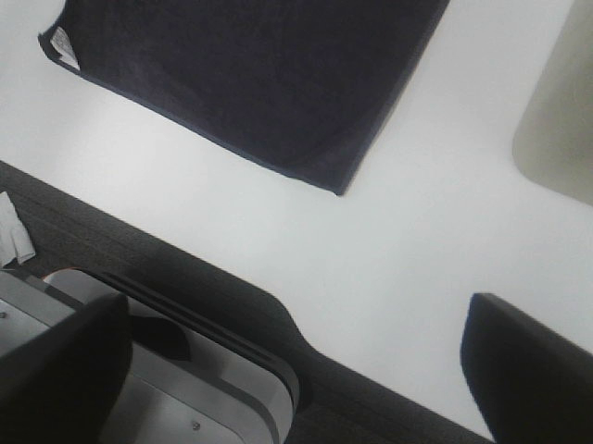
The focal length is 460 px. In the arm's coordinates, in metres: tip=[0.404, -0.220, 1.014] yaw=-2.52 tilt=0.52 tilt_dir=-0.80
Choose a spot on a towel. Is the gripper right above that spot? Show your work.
Towel: at (250, 74)
Where the gripper would land: (317, 290)
Error right in the picture ≈ -0.058 m
Error up in the picture ≈ 0.190 m
Picture right, in the arm's axes = (cos(yaw), sin(yaw)) = (cos(-2.52), sin(-2.52)) = (-0.813, -0.582)
Picture up, in the arm's axes = (-sin(yaw), cos(yaw)) = (0.582, -0.813)
Move = error right × picture right + error up × picture up = -0.058 × (-0.813, -0.582) + 0.190 × (0.582, -0.813) = (0.158, -0.121) m
Target = tip + move = (0.404, -0.220) + (0.158, -0.121) = (0.562, -0.341) m
Length of the move = √(0.158² + (-0.121)²) = 0.199 m
Lined up (within 0.02 m)? 0.199 ≥ 0.02, so no
